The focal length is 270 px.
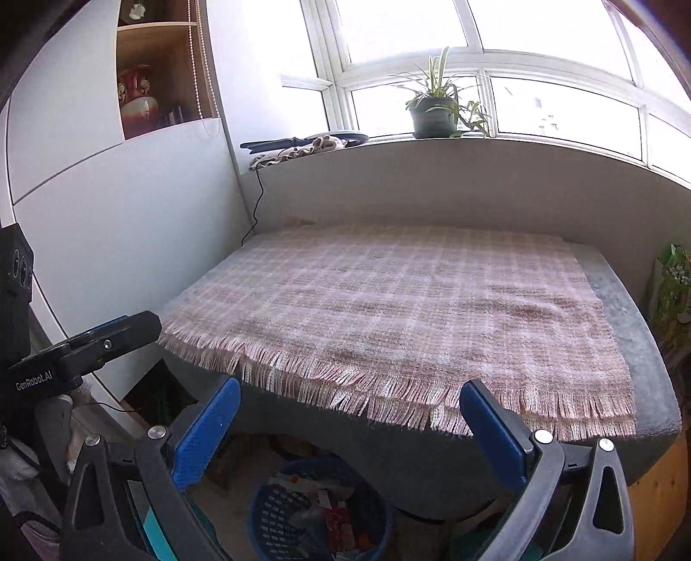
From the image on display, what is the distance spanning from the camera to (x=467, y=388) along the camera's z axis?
9.7 centimetres

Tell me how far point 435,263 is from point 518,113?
1146mm

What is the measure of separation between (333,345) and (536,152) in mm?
477

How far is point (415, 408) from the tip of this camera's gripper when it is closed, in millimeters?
93

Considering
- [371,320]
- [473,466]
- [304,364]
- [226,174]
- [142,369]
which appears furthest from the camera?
[226,174]

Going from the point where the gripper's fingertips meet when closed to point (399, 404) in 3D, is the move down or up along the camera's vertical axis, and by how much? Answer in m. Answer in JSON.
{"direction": "down", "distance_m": 0.048}

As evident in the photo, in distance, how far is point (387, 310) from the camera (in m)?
0.298

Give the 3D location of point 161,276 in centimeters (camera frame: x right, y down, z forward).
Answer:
(-44.2, -5.1, 51.7)

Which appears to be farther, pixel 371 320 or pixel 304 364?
pixel 371 320

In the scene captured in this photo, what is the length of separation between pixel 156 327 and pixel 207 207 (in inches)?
23.87

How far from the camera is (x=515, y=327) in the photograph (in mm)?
234

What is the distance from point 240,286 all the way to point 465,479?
1.424 ft

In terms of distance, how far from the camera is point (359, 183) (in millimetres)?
541

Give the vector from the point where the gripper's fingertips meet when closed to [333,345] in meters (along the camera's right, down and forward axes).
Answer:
(-0.015, 0.011, 0.134)

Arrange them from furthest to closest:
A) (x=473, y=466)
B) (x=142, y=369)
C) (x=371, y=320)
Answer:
(x=142, y=369), (x=371, y=320), (x=473, y=466)

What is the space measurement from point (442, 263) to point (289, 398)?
10.96 inches

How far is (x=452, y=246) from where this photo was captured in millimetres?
410

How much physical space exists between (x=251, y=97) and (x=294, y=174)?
1.247ft

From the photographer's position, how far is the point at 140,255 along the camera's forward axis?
1.502 feet

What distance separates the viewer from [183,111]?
0.542 meters

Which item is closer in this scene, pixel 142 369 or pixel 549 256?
pixel 549 256

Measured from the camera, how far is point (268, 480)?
1.275 ft

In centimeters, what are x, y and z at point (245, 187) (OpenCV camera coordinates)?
(-30.0, -32.4, 68.8)

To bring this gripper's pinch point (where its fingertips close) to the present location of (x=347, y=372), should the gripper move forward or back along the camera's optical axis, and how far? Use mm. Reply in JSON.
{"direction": "forward", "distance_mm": 103}

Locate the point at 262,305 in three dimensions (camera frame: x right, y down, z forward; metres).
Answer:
(-0.119, 0.011, 0.356)

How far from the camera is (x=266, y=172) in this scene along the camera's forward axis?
2.070 feet

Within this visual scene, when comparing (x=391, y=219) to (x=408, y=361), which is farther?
(x=391, y=219)
